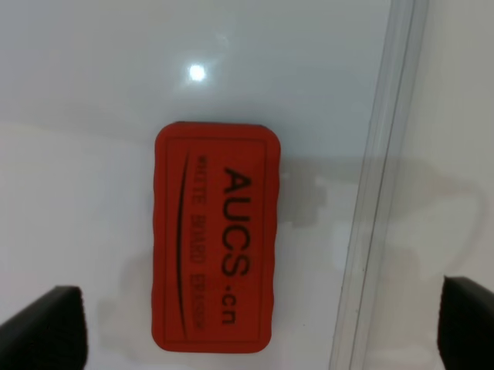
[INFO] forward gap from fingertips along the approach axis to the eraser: 9.6 cm.
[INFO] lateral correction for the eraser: 1.6 cm left.
